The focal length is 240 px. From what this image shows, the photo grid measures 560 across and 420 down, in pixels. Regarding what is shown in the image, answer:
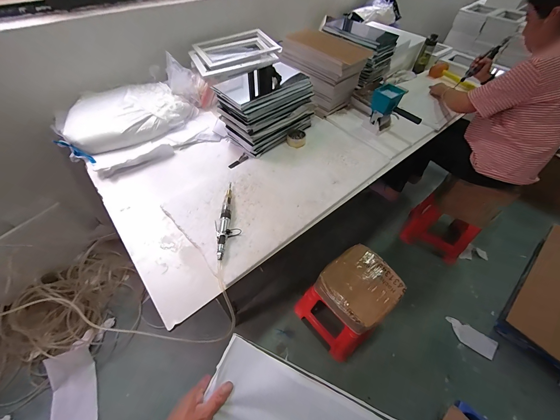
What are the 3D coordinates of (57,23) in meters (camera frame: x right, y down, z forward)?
(-0.964, -0.808, 1.040)

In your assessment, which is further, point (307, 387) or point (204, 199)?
point (204, 199)

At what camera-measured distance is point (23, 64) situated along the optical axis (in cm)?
106.9

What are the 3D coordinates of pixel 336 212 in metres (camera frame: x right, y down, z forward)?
(0.427, 0.018, 1.805)

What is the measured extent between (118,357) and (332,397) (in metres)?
1.356

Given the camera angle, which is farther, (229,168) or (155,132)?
(155,132)

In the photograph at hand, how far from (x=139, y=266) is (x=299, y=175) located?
0.644 metres

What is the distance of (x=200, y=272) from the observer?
2.357ft

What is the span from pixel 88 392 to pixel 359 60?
2114 millimetres

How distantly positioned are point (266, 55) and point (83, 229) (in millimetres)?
1539

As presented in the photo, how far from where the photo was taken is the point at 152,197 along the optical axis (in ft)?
2.921

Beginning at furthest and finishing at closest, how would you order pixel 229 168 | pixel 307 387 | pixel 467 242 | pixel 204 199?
pixel 467 242
pixel 229 168
pixel 204 199
pixel 307 387

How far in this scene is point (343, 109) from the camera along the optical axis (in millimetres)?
1284

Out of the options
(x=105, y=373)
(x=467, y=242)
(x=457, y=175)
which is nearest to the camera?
(x=105, y=373)

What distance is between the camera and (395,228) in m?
1.999

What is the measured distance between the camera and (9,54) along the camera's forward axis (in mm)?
1018

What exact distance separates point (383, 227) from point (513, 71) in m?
1.272

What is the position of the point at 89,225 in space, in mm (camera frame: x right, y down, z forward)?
(-1235, 102, 1557)

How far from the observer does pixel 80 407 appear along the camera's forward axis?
3.882 ft

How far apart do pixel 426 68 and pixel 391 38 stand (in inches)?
25.47

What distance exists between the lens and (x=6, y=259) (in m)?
1.315

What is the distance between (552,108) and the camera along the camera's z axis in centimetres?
99.1
